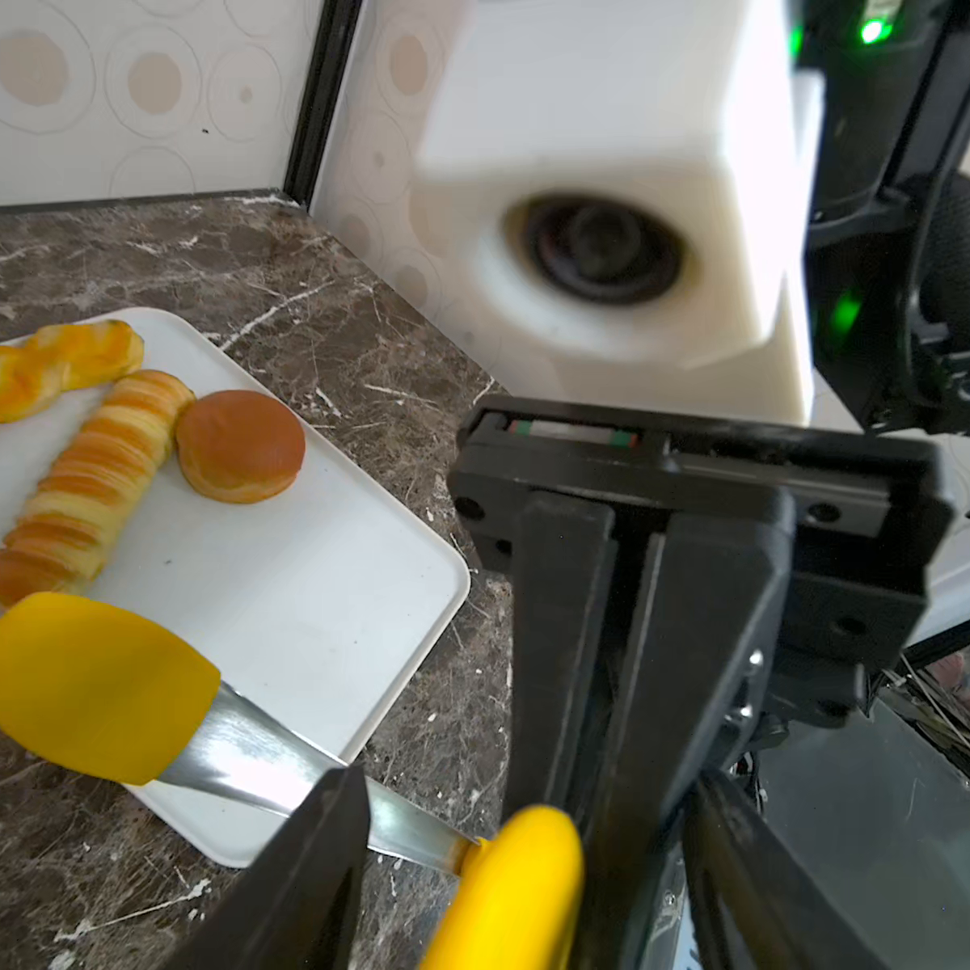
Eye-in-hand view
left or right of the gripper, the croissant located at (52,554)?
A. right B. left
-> B
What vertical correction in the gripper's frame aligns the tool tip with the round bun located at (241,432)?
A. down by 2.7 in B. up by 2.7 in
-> A
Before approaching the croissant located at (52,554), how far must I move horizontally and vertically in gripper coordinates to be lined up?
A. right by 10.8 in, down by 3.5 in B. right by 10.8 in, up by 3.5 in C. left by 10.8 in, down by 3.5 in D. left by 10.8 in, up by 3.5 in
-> C
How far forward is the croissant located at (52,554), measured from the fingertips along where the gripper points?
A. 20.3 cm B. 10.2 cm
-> A
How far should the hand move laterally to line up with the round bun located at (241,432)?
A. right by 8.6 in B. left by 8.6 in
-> B
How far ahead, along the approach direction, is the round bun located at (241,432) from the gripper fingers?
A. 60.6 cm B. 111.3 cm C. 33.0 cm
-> C
